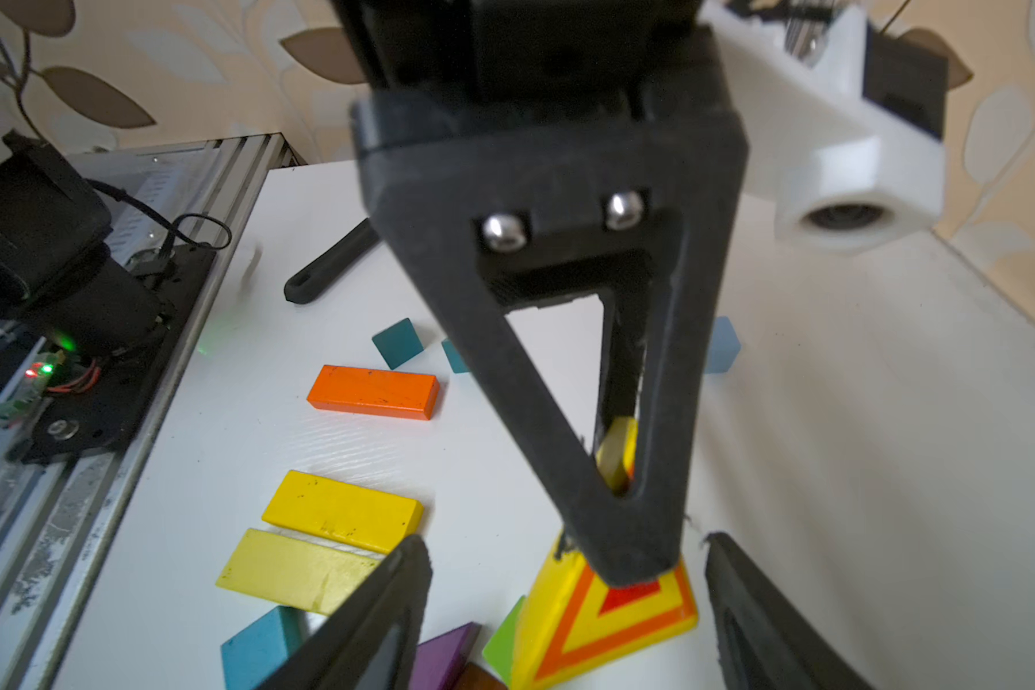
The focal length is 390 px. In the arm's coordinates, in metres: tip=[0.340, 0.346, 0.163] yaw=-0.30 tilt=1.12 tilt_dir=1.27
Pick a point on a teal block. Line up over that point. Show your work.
Teal block: pixel (259, 650)
Where the gripper would land: (557, 561)
Gap right in the image ≈ -0.154 m
Gap up in the image ≈ -0.015 m
Image right, in the arm's axes = (cos(yaw), sin(yaw)) = (cos(-0.30), sin(-0.30)) = (0.955, -0.296)
Image up, in the arm's axes = (-sin(yaw), cos(yaw)) = (0.296, 0.955)
Move = gap right × image right + gap up × image up = -0.154 × (0.955, -0.296) + (-0.015) × (0.296, 0.955) = (-0.152, 0.031) m
New position = tip + move = (0.340, 0.346) + (-0.152, 0.031) = (0.188, 0.377) m
Length of the move = √((-0.152)² + 0.031²) = 0.155 m
Already lined up (within 0.02 m)? 0.155 ≥ 0.02, so no
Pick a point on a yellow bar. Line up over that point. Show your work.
Yellow bar: pixel (328, 509)
Where the gripper would land: (557, 561)
Gap right in the image ≈ -0.145 m
Gap up in the image ≈ 0.052 m
Image right, in the arm's axes = (cos(yaw), sin(yaw)) = (cos(-0.30), sin(-0.30)) = (0.955, -0.296)
Image up, in the arm's axes = (-sin(yaw), cos(yaw)) = (0.296, 0.955)
Move = gap right × image right + gap up × image up = -0.145 × (0.955, -0.296) + 0.052 × (0.296, 0.955) = (-0.123, 0.093) m
New position = tip + move = (0.340, 0.346) + (-0.123, 0.093) = (0.217, 0.439) m
Length of the move = √((-0.123)² + 0.093²) = 0.154 m
Already lined up (within 0.02 m)? 0.154 ≥ 0.02, so no
